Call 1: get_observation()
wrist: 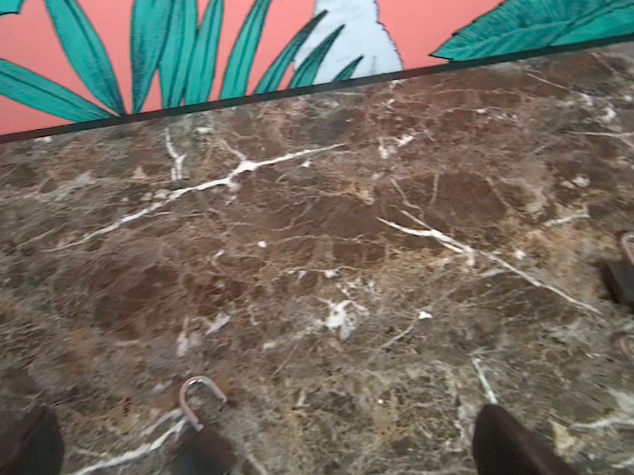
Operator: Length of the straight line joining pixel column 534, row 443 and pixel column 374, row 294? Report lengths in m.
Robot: Close to 0.261 metres.
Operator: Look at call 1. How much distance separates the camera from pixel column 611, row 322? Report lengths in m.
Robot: I'd estimate 0.354 metres.
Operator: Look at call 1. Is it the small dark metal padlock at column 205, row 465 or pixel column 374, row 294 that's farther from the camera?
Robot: The farther one is pixel column 374, row 294.
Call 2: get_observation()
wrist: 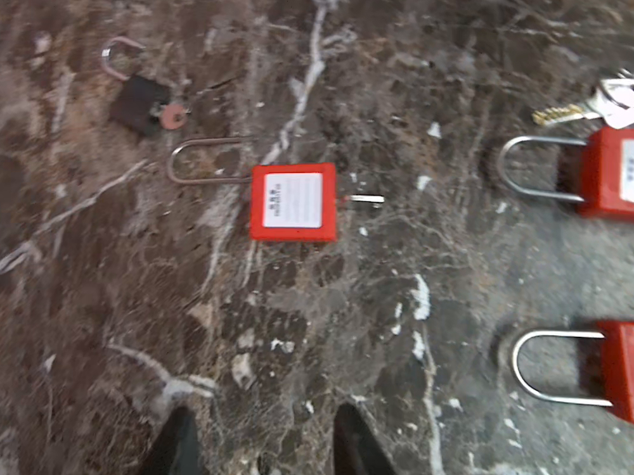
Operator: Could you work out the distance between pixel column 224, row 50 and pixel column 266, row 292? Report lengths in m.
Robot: Close to 0.147 metres.
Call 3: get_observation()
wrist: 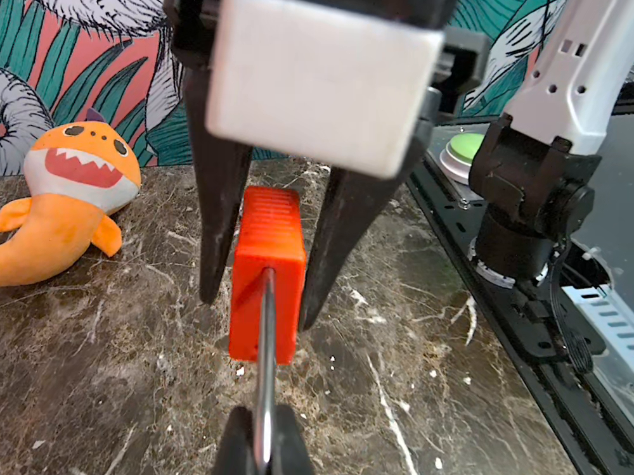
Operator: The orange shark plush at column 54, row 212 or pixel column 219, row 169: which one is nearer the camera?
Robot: Pretty sure it's pixel column 219, row 169.
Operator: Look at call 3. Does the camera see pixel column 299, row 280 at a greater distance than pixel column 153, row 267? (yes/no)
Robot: No
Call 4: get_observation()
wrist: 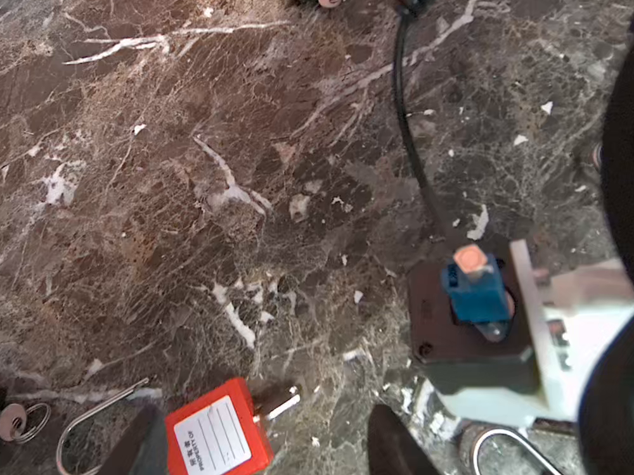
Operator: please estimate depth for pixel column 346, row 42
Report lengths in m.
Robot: Maybe 0.290 metres.
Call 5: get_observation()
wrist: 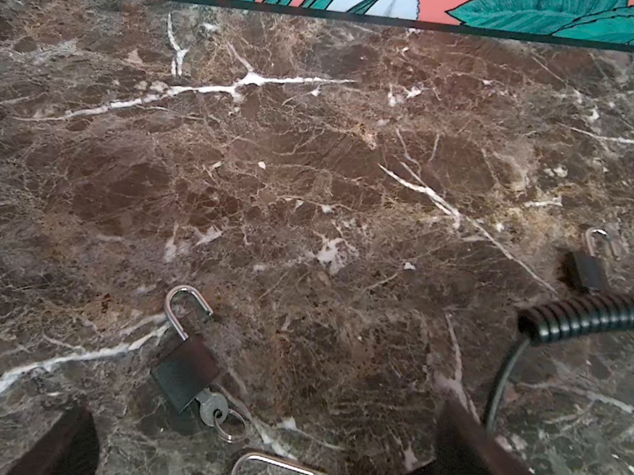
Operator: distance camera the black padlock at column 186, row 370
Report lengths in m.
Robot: Depth: 0.253 metres.
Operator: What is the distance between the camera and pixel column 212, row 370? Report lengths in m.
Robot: Estimated at 0.260 metres.
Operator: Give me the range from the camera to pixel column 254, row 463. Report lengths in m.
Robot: Approximately 0.261 metres.
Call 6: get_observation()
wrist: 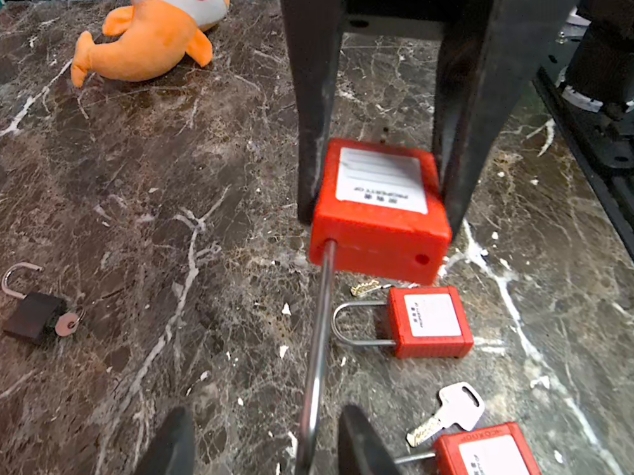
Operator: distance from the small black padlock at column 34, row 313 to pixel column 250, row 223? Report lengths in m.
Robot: 0.171 metres
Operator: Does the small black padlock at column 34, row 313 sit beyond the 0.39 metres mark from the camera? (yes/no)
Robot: No
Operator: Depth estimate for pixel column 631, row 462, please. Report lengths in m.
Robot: Close to 0.279 metres.
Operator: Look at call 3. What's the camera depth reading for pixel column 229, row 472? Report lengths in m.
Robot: 0.076 metres, roughly.
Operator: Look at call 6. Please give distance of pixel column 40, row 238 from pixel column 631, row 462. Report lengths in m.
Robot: approx 0.425 metres
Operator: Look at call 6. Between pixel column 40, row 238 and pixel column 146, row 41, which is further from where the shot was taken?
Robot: It's pixel column 146, row 41.
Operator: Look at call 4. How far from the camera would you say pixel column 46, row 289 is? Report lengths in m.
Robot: The camera is 0.246 metres from pixel column 46, row 289.
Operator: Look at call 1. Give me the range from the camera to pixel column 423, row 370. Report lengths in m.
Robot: It's roughly 0.322 metres from the lens.
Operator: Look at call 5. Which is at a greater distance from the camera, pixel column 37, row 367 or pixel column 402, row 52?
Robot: My answer is pixel column 402, row 52.
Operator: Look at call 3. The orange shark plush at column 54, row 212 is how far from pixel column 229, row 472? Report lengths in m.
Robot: Estimated: 0.422 metres.
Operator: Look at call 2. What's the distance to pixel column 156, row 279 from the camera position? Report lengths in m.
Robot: About 0.251 metres.
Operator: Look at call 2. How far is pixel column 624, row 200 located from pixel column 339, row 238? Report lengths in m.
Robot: My estimate is 0.131 metres.
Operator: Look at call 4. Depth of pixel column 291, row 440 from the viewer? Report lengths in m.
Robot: Approximately 0.229 metres.
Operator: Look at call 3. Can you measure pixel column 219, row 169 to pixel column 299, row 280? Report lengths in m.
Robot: Approximately 0.040 metres.
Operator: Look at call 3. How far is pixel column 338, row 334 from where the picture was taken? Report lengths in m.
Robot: Its depth is about 0.406 metres.
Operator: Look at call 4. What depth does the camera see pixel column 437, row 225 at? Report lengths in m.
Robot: Around 0.256 metres.
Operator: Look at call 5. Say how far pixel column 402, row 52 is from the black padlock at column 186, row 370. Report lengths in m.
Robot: Straight line: 0.359 metres.
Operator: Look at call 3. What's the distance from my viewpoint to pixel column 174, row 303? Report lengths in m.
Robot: It's about 0.414 metres away.
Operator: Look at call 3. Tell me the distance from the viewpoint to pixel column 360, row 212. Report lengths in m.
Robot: Depth: 0.138 metres.
